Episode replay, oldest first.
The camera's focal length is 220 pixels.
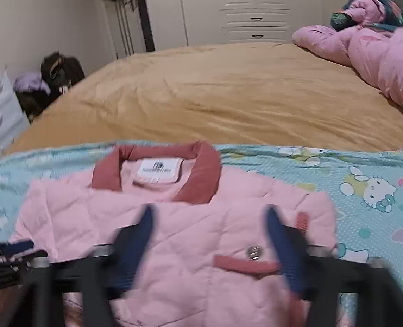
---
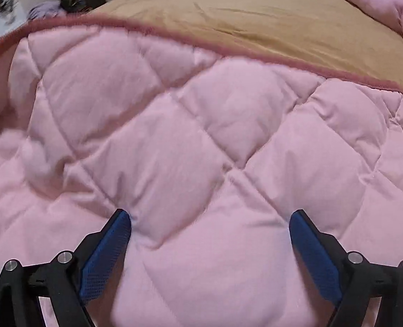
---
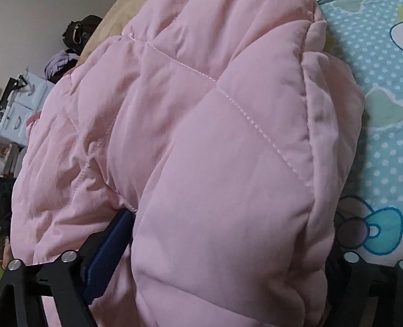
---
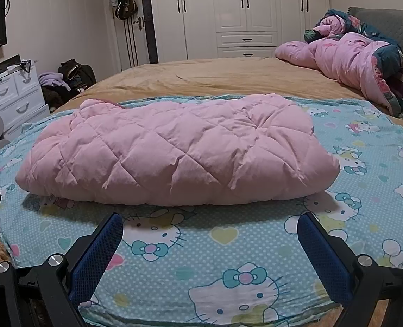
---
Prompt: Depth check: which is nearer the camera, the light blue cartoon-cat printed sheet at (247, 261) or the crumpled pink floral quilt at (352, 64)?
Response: the light blue cartoon-cat printed sheet

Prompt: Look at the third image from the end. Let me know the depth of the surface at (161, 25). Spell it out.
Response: forty-nine centimetres

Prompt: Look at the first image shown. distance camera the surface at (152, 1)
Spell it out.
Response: one hundred eighty-four centimetres

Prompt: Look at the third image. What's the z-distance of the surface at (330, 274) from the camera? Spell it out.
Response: six centimetres

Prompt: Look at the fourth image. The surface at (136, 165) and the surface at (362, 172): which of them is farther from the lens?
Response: the surface at (362, 172)

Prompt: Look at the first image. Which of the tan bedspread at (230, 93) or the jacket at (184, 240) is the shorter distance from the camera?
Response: the jacket

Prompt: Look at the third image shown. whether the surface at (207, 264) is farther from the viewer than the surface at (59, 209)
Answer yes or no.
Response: no

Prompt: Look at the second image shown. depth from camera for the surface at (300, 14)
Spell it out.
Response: fifty-two centimetres

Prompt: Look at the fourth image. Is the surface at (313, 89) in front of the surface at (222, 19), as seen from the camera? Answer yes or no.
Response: yes

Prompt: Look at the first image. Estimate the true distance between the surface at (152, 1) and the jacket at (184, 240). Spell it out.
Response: two hundred fifty-two centimetres

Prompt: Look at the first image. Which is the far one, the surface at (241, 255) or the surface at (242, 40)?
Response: the surface at (242, 40)

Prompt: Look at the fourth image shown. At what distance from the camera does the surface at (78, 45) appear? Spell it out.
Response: two hundred twenty-one centimetres

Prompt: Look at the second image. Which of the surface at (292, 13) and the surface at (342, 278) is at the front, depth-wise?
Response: the surface at (342, 278)

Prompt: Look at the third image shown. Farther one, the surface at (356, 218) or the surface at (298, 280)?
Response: the surface at (356, 218)

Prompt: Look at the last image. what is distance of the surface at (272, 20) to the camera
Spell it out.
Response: two hundred seventeen centimetres

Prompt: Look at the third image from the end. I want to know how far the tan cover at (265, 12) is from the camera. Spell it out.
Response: fifty-two centimetres

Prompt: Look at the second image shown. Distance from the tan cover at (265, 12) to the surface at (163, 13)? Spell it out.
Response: thirty-two centimetres

